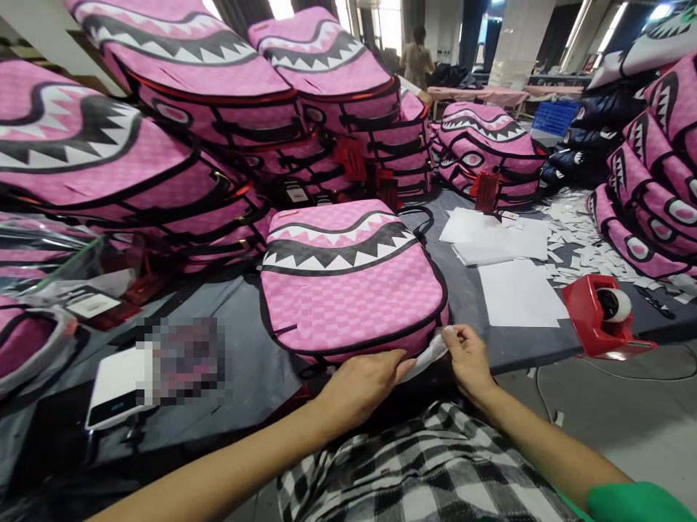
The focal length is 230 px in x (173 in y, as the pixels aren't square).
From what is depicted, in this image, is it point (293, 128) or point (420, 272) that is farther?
point (293, 128)

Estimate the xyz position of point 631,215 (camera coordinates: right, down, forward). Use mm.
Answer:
(780, -177, 427)

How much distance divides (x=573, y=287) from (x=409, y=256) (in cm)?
41.3

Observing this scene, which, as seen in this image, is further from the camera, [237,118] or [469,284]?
[237,118]

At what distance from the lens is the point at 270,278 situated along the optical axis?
0.46 meters

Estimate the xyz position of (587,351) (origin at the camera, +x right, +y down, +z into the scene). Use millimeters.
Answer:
(435, 229, 306)

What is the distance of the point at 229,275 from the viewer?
2.245 feet

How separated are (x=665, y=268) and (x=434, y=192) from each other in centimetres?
79.0

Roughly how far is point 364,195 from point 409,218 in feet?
0.77

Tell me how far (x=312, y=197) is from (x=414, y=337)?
74.1 cm

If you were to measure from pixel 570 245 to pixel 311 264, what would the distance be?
28.58 inches

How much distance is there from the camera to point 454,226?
2.233ft

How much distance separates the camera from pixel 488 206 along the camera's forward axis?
0.70m

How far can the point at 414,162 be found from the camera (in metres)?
0.79

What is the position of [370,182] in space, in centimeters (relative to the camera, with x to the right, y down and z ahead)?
(8.5, -38.6, 86.3)

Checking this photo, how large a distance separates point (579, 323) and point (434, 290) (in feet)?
1.13

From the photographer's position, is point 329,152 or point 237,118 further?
point 329,152

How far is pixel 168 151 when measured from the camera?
26.96 inches

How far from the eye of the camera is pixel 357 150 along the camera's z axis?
2.504 ft

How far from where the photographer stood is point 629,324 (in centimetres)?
28.3

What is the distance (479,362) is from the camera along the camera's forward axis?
28.7 cm
